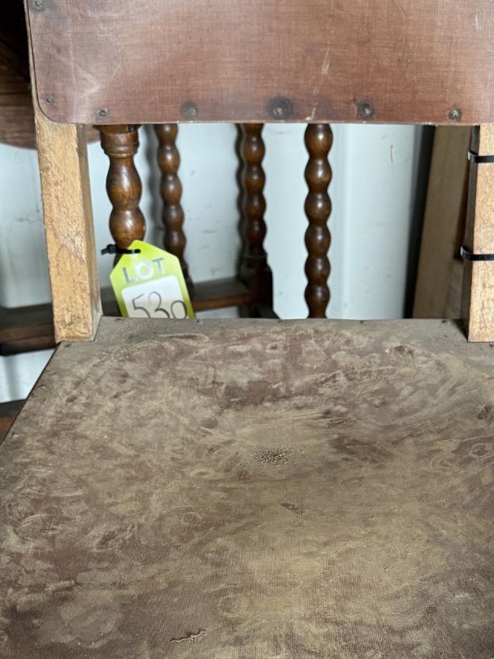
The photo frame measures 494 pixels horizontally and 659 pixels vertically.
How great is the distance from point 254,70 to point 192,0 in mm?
76

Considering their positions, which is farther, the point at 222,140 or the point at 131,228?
the point at 222,140

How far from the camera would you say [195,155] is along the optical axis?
1.81 meters

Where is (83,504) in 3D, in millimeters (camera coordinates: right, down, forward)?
(-114, 122, 727)

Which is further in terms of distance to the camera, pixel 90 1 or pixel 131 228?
pixel 131 228

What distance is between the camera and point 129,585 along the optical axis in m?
0.64

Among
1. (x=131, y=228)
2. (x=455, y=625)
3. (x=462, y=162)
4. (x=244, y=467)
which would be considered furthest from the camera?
(x=462, y=162)

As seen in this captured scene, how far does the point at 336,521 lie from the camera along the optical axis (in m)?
0.70

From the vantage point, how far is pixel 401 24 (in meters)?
0.92

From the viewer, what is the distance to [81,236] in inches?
37.8

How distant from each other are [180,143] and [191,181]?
0.07m

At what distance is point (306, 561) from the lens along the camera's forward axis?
2.15 ft

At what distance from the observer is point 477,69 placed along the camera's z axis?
0.93 metres

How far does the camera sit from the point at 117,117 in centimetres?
95

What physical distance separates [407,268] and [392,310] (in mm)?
87

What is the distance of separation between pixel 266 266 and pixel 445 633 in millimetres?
1237

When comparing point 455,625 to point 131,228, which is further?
point 131,228

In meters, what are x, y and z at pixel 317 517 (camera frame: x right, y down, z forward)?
(0.05, 0.13, 0.70)

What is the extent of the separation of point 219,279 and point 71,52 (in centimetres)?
100

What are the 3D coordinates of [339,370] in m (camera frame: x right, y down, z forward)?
(0.08, 0.04, 0.91)

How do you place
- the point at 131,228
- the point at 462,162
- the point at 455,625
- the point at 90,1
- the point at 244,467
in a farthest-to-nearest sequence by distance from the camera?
the point at 462,162 → the point at 131,228 → the point at 90,1 → the point at 244,467 → the point at 455,625

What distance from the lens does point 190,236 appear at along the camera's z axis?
187 centimetres

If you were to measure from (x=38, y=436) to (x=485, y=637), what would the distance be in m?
0.38
